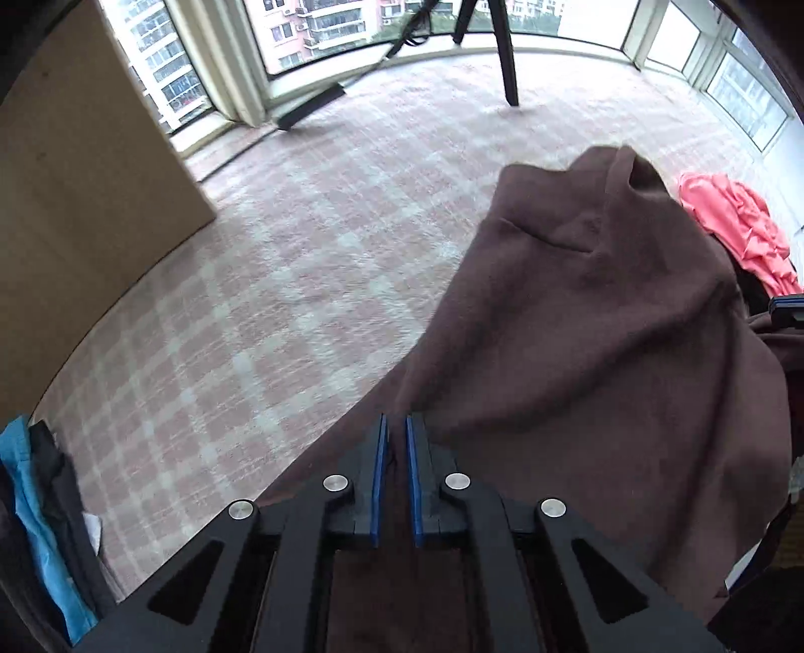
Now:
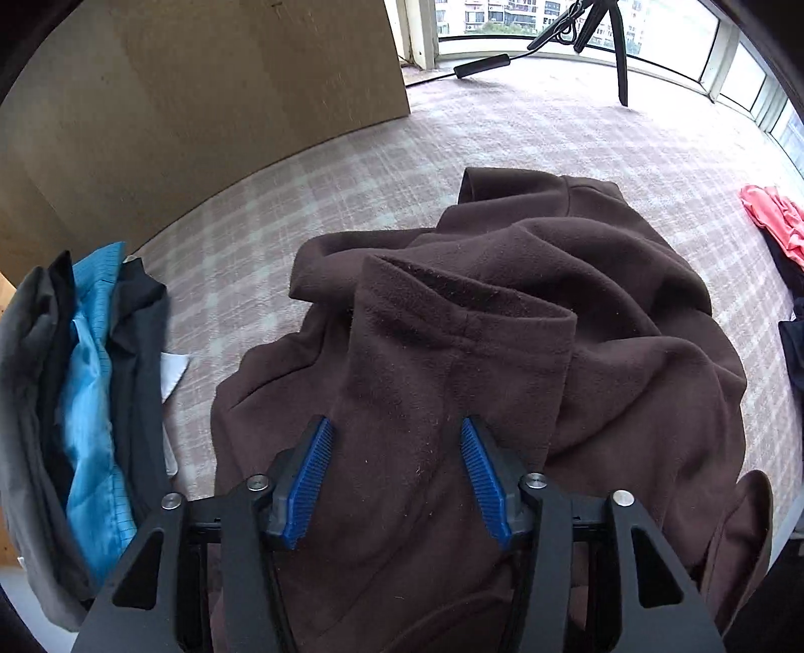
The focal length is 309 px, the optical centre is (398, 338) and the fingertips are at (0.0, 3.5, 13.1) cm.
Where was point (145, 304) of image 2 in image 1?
[56, 472]
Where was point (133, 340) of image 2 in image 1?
[59, 506]
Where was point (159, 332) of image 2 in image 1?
[75, 495]
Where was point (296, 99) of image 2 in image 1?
[94, 249]
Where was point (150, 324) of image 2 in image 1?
[66, 490]
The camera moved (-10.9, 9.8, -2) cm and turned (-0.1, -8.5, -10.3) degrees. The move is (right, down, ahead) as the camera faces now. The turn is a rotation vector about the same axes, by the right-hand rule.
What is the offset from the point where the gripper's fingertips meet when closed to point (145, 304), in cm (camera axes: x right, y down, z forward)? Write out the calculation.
Match in image 1: (56, 472)
Lens distortion: too large to triangulate
Depth ≈ 19.3 cm
Right of the camera ≈ -21.2 cm
Down from the camera ≈ -2.8 cm
From the fingertips = (right, down, depth) - fingertips = (-21.2, -2.8, 19.3) - (0.0, 3.5, 13.1) = (-21.2, -6.3, 6.2) cm
Would closing now pinch that exact spot? no
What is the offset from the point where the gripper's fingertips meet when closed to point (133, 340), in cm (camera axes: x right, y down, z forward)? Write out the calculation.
Match in image 1: (59, 506)
Lens distortion: too large to triangulate
Depth ≈ 17.7 cm
Right of the camera ≈ -21.0 cm
Down from the camera ≈ 0.2 cm
From the fingertips = (right, down, depth) - fingertips = (-21.0, 0.2, 17.7) - (0.0, 3.5, 13.1) = (-21.0, -3.3, 4.6) cm
Would closing now pinch that exact spot? no
